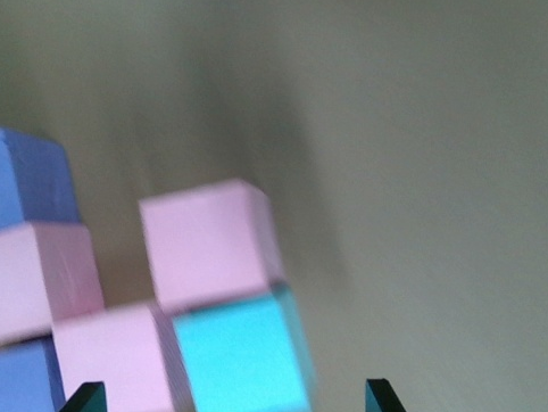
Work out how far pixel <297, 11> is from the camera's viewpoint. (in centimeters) approximately 30.8 cm
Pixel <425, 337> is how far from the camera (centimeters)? approximately 27.4 cm
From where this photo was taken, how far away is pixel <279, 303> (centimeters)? approximately 22.8 cm
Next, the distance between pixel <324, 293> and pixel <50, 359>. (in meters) approximately 0.173 m
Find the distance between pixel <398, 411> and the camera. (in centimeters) approximately 12.3 cm
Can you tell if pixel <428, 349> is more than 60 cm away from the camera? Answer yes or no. no
